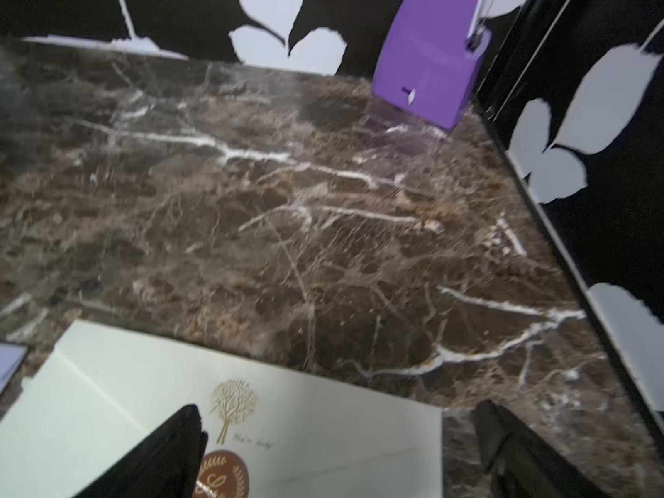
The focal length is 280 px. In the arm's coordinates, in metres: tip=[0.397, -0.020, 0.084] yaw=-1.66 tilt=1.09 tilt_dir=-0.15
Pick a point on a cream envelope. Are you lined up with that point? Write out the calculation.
Cream envelope: at (322, 438)
Where the gripper would land if lowered vertically: (323, 435)
Gap right in the image: about -0.001 m
Gap up in the image: about -0.001 m
Image right, in the arm's axes = (cos(yaw), sin(yaw)) = (cos(-1.66), sin(-1.66)) = (-0.089, -0.996)
Image up, in the arm's axes = (-sin(yaw), cos(yaw)) = (0.996, -0.089)
Move = gap right * image right + gap up * image up = -0.001 * (-0.089, -0.996) + (-0.001) * (0.996, -0.089) = (-0.001, 0.001) m
Target = tip + move = (0.397, -0.020) + (-0.001, 0.001) = (0.396, -0.019) m
Distance to move = sqrt((-0.001)^2 + 0.001^2) = 0.001 m
Lined up (within 0.02 m)? 0.001 < 0.02, so yes
